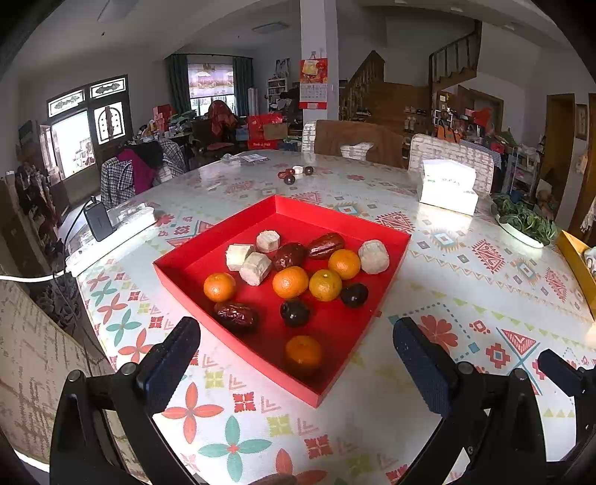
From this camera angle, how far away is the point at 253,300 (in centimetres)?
23.4

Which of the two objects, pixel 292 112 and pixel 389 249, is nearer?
pixel 389 249

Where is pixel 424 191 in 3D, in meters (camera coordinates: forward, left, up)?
(0.423, -0.272, 0.128)

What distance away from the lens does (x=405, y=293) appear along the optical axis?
0.238 meters

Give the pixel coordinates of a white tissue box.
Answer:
(449, 187)

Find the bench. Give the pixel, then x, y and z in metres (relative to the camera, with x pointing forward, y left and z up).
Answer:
[466, 284], at (0.241, -0.224, -0.043)

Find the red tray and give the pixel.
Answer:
[209,243]

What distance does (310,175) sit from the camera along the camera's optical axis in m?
0.590

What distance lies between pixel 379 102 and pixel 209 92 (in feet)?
14.210

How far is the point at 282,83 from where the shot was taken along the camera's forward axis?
5.225 meters

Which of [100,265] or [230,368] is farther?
[100,265]

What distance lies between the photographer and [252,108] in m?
5.689

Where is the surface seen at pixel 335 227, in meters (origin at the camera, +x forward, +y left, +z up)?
(0.338, -0.057, 0.036)

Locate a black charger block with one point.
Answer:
[98,220]

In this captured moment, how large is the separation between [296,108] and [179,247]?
2.855 m

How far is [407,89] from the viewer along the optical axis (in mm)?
3035

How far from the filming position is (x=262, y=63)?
5050mm

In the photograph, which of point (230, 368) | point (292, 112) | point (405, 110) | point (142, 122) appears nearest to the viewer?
point (230, 368)

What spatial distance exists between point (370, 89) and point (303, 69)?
1.982 meters

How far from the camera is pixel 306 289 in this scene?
0.799 feet

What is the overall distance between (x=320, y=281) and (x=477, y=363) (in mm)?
186
